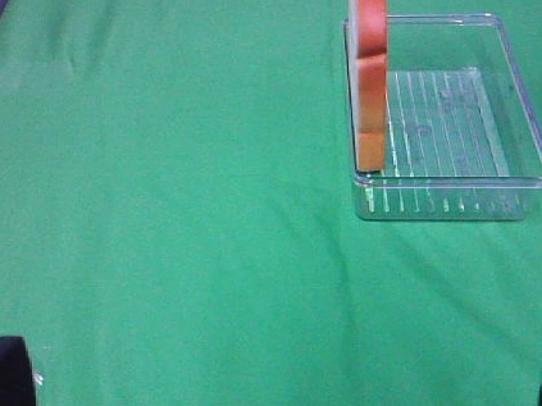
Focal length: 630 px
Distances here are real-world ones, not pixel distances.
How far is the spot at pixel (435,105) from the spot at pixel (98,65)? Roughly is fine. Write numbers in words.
Twelve inches.
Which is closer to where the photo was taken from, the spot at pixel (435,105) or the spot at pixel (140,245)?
The spot at pixel (140,245).
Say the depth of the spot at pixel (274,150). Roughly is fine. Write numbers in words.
Twenty inches.
